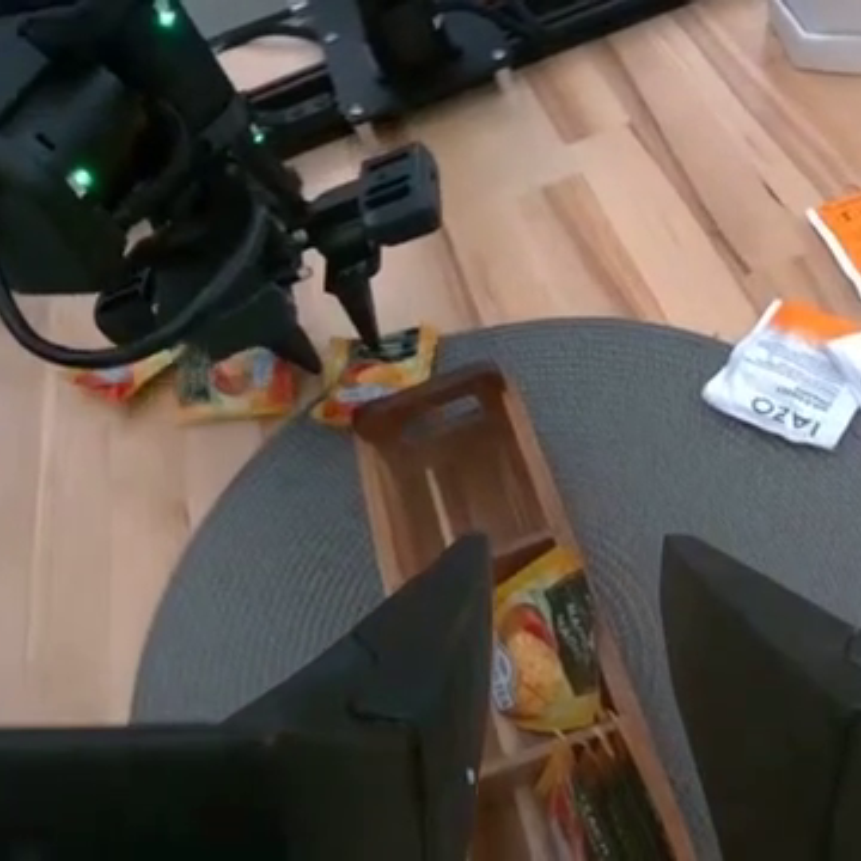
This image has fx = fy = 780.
* **end effector lateral offset to the tray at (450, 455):** 4.0 centimetres left.
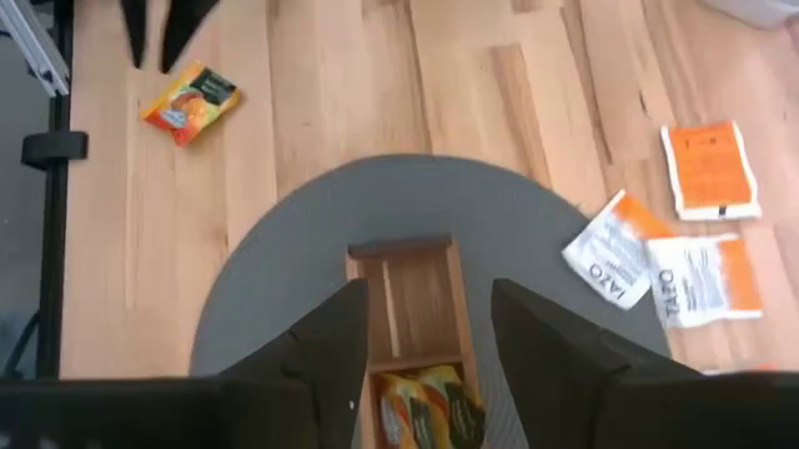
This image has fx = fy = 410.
* **end effector lateral offset to the white pot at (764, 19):** 30.2 centimetres right.
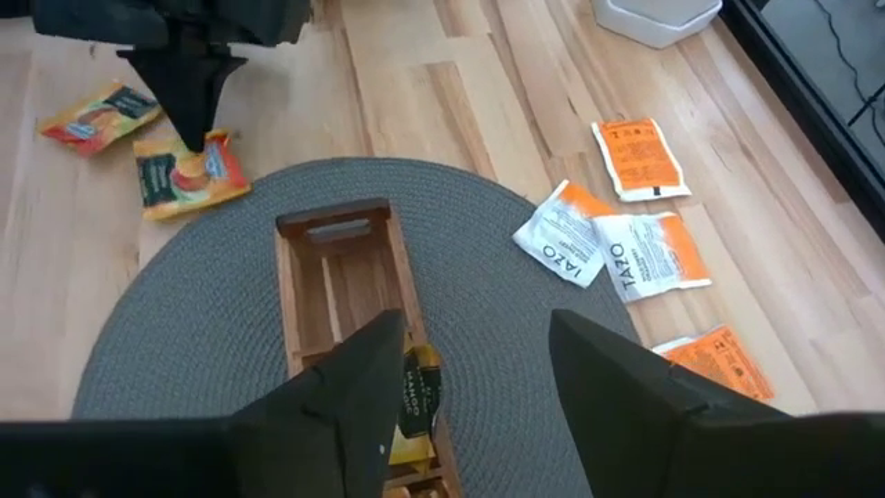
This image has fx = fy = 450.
* **end effector lateral offset to the wooden compartment tray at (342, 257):** 8.0 centimetres left.
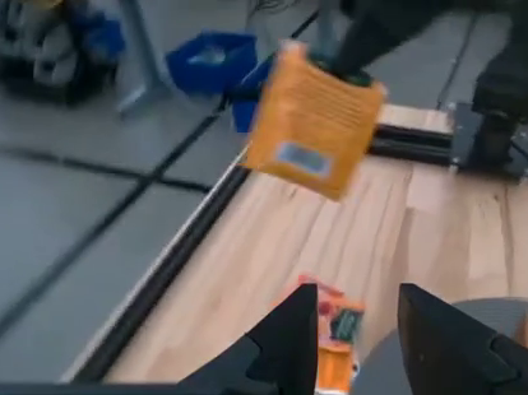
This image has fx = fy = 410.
* **end effector lateral offset to the yellow tea sachet at (316, 112):** 1.4 centimetres left.
